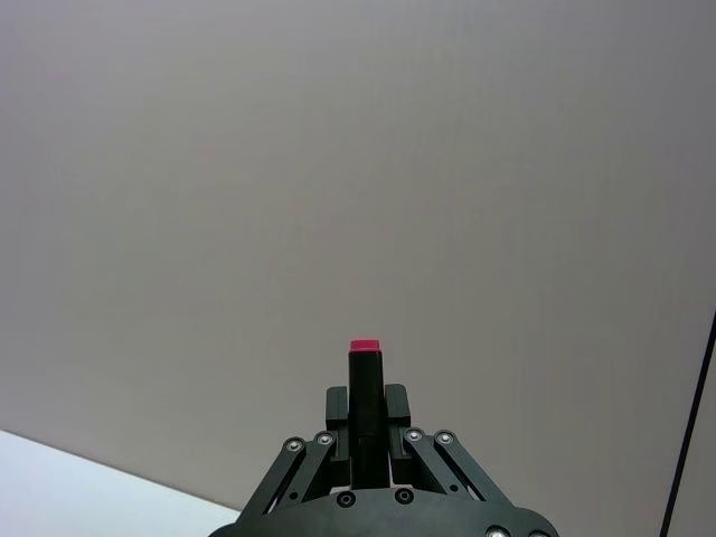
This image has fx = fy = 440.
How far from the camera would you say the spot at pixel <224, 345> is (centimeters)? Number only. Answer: 38.5
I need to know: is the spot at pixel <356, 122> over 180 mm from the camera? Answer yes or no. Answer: Yes.
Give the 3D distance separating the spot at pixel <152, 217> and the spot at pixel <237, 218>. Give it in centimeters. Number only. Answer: 9.0
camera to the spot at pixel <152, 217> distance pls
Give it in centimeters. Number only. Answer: 39.6
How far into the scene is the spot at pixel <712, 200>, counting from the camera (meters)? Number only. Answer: 0.257
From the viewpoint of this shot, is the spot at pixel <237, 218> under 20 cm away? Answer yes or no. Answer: No.
